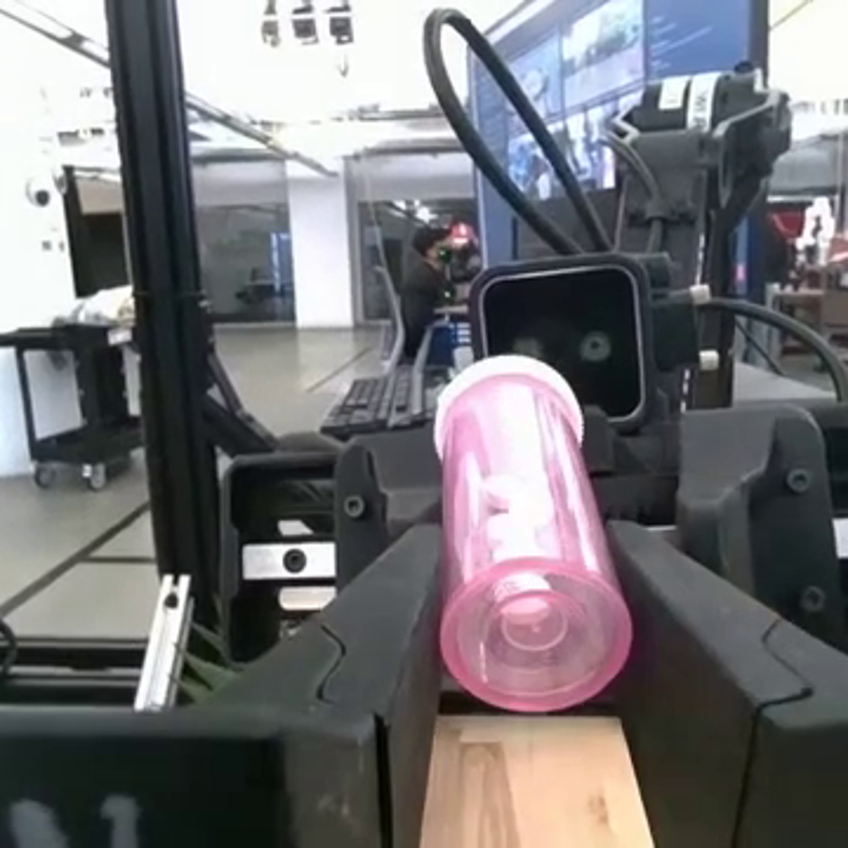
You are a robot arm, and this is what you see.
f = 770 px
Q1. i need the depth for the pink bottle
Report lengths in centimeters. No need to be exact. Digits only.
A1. 9

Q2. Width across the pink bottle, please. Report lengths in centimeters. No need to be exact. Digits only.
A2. 2

